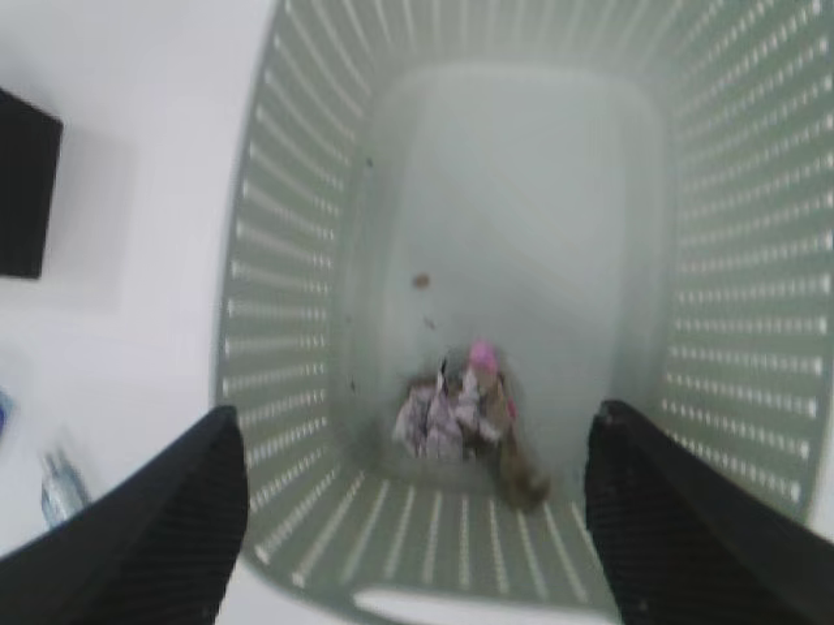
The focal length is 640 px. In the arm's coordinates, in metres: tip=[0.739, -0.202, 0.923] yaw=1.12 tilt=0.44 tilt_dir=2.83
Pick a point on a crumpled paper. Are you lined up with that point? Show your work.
Crumpled paper: pixel (456, 412)
Spot straight below the gripper: (429, 357)
Gap right in the image ~ 0.010 m
Gap up in the image ~ -0.018 m
Image right, in the arm's axes = (cos(yaw), sin(yaw)) = (cos(1.12), sin(1.12)) = (0.436, 0.900)
Image up, in the arm's axes = (-sin(yaw), cos(yaw)) = (-0.900, 0.436)
Move = gap right * image right + gap up * image up = 0.010 * (0.436, 0.900) + (-0.018) * (-0.900, 0.436) = (0.021, 0.001) m
New position = tip + move = (0.739, -0.202) + (0.021, 0.001) = (0.760, -0.201) m
Length of the move = sqrt(0.021**2 + 0.001**2) = 0.021 m
Lined up (within 0.02 m)? 0.021 >= 0.02, so no
